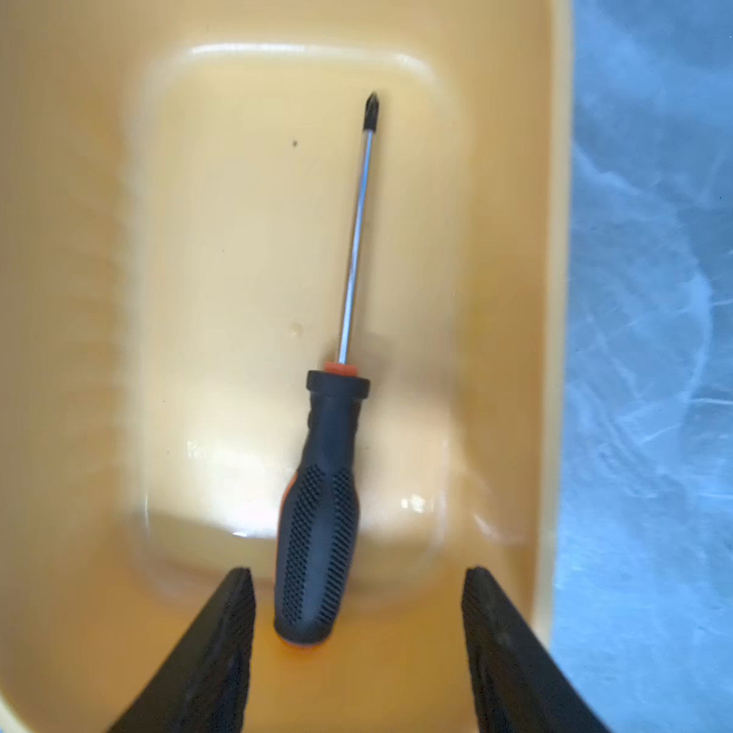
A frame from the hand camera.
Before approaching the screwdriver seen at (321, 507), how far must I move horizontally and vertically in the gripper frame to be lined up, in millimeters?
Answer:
left 16 millimeters, then down 29 millimeters
